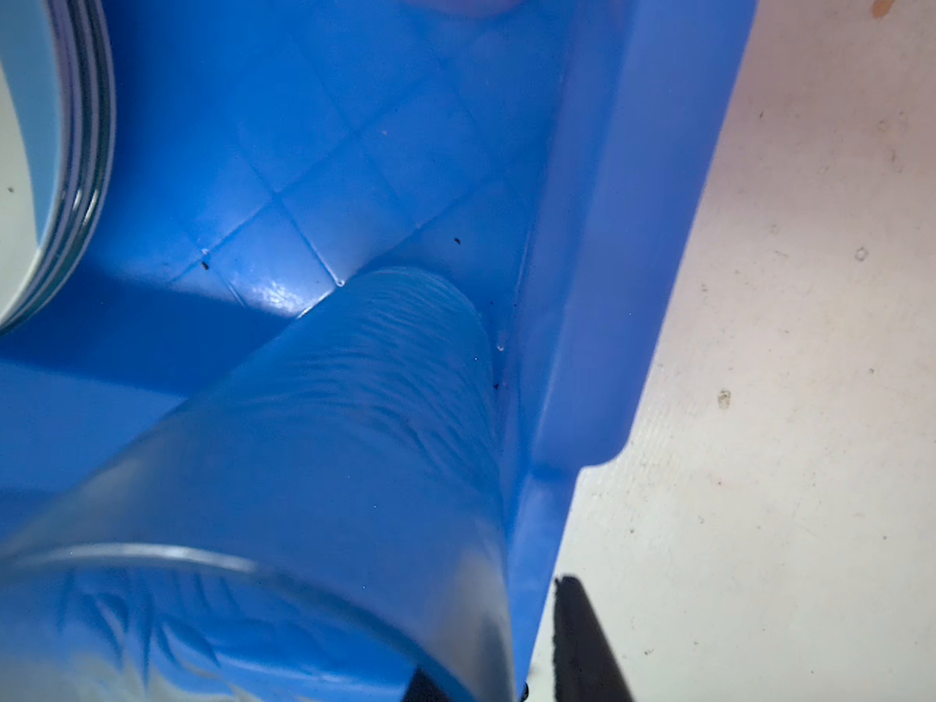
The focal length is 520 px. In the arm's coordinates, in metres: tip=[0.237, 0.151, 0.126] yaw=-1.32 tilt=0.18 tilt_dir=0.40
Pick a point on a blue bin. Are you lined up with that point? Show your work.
Blue bin: pixel (349, 132)
Spot straight below the gripper: (514, 532)
Offset right in the picture ≈ -0.058 m
Offset up in the picture ≈ 0.078 m
Picture right, in the arm's axes = (cos(yaw), sin(yaw)) = (cos(-1.32), sin(-1.32)) = (0.248, -0.969)
Picture up, in the arm's axes = (-sin(yaw), cos(yaw)) = (0.969, 0.248)
Move = offset right × picture right + offset up × picture up = -0.058 × (0.248, -0.969) + 0.078 × (0.969, 0.248) = (0.061, 0.076) m
New position = tip + move = (0.237, 0.151) + (0.061, 0.076) = (0.298, 0.227) m
Length of the move = √(0.061² + 0.076²) = 0.097 m
Lined up (within 0.02 m)? 0.097 ≥ 0.02, so no
